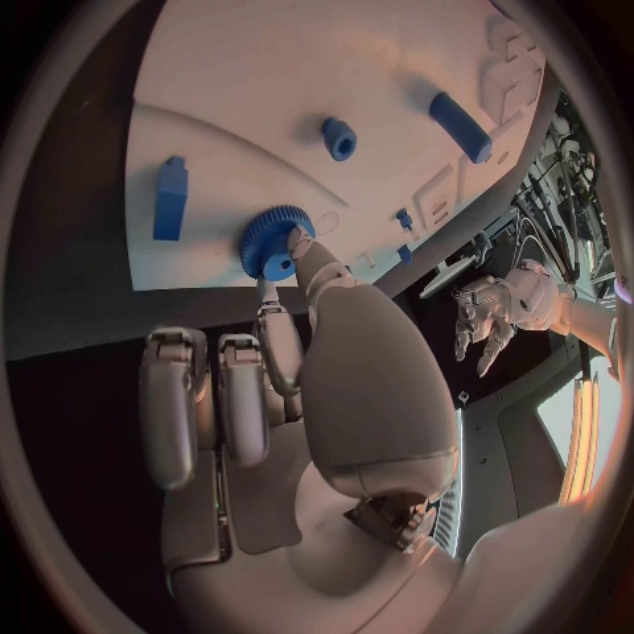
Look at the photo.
The distance separating the gear located at (274, 241) and the blue block located at (168, 198) is roughly 2.9 inches.
Checking the blue block located at (168, 198) against the gear located at (274, 241), the one with less depth is the blue block.
As the crow flies, the spot at (197, 284) to the spot at (388, 167) is 6.6 inches.
